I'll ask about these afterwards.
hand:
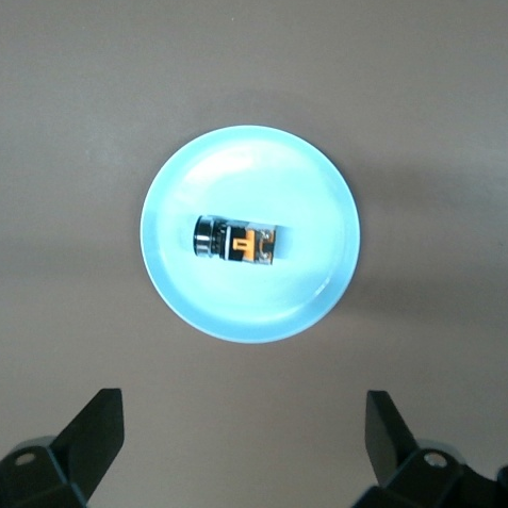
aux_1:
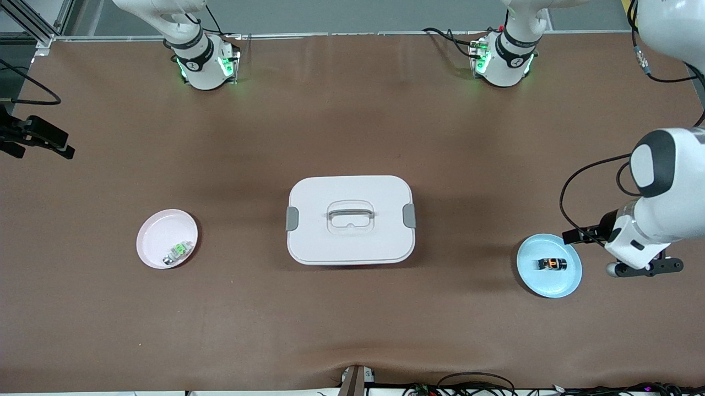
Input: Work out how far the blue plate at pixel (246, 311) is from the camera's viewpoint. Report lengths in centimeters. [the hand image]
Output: 37.6 centimeters
